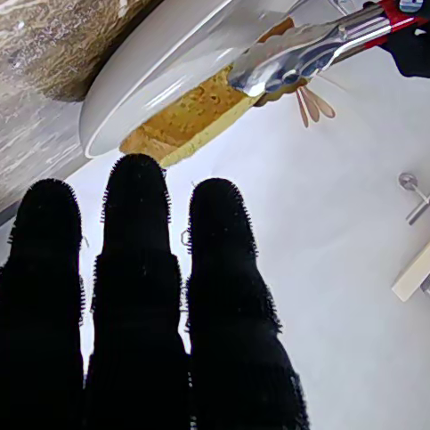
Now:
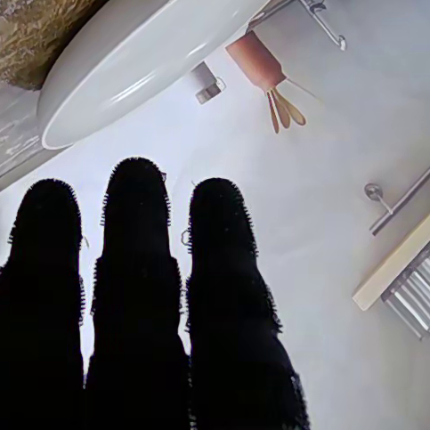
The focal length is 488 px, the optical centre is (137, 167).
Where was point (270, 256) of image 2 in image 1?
[302, 250]
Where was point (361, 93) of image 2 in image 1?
[390, 83]
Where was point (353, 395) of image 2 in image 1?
[396, 386]
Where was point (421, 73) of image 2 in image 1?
out of view
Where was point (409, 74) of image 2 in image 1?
out of view
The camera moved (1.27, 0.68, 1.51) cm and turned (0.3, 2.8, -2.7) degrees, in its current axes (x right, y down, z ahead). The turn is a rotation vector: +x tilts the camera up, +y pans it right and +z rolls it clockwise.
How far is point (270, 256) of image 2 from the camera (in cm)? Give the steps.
Match in image 1: (302, 250)
Lens distortion: small
With the camera's turn undone = (302, 250) rotated by (-0.3, -2.8, 2.7) degrees = (272, 258)
Parallax in x = 272 - 270 = 2 px, too small to triangulate
Depth ≈ 71.9 cm
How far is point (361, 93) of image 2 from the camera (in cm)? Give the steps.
Match in image 1: (390, 83)
Lens distortion: small
With the camera's turn undone = (390, 83) rotated by (-0.3, -2.8, 2.7) degrees = (364, 99)
Parallax in y = 99 - 93 = 6 px, too small to triangulate
Depth ≈ 86.3 cm
